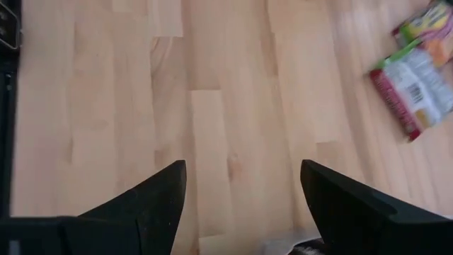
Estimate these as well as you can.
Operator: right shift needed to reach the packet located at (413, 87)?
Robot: yes
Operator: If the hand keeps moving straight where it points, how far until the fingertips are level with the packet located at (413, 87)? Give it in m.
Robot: ~0.26 m
